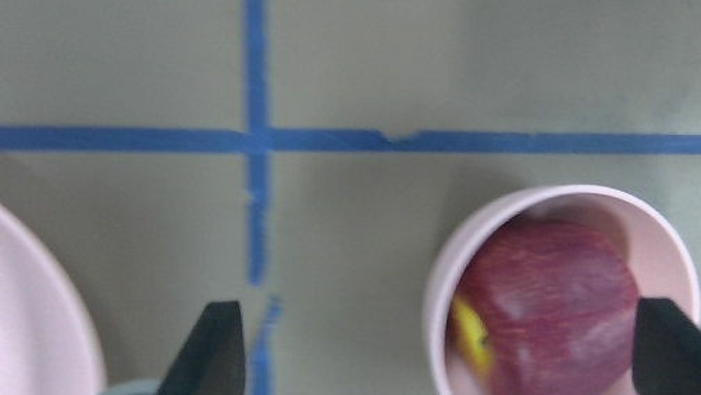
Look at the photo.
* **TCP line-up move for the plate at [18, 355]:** 0.158 m left, 0.056 m down
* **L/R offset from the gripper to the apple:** 0.047 m right
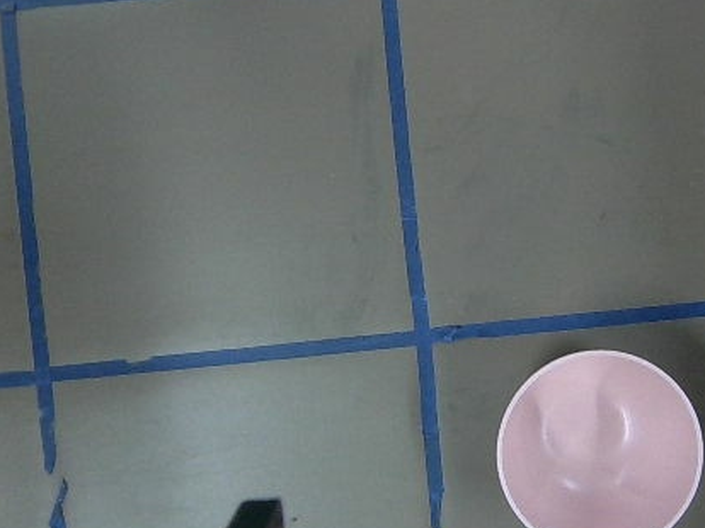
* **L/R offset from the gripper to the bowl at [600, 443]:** 0.073 m right
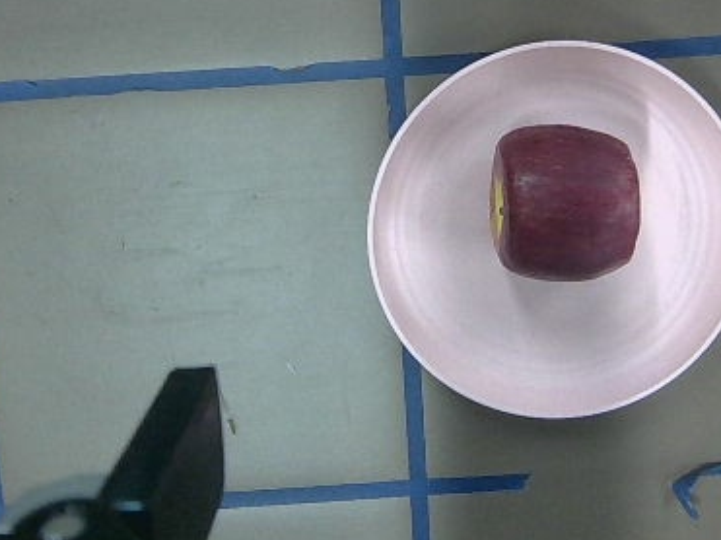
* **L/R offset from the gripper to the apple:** 0.044 m right
